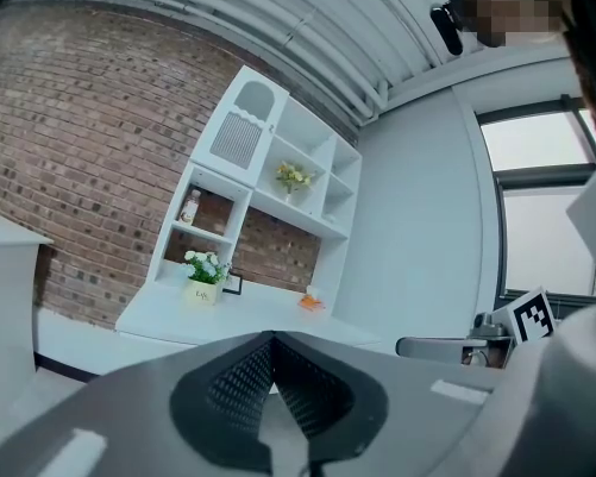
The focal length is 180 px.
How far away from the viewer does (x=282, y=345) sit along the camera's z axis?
8.6 cm

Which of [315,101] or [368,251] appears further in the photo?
[315,101]

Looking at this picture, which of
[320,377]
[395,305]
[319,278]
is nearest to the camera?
[320,377]

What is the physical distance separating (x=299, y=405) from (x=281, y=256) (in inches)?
46.57

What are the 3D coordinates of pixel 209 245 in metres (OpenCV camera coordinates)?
(-0.497, 0.039, 0.939)

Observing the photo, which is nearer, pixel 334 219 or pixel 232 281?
pixel 232 281

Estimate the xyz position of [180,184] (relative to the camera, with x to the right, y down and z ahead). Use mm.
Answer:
(-447, -212, 588)

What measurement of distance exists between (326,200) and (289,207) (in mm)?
544

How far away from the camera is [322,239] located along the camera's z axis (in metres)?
1.360

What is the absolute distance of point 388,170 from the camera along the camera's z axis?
1.425 meters

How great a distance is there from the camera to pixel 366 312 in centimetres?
114.4

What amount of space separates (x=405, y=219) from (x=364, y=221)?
31.9cm

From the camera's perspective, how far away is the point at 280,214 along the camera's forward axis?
1059 mm

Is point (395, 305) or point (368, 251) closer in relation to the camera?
point (395, 305)

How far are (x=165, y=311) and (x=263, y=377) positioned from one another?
1.459 ft

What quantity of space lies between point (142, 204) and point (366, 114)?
1.988 meters

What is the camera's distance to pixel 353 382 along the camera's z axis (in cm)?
5.0

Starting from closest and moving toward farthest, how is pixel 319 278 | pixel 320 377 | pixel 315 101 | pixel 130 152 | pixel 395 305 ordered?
1. pixel 320 377
2. pixel 130 152
3. pixel 395 305
4. pixel 319 278
5. pixel 315 101

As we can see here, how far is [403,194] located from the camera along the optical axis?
1.256 metres

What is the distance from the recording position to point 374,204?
142.2 cm

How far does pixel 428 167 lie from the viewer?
1.167 meters

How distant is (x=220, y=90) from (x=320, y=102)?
3.339 feet

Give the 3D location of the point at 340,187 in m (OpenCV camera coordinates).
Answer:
(0.295, -0.348, 1.207)
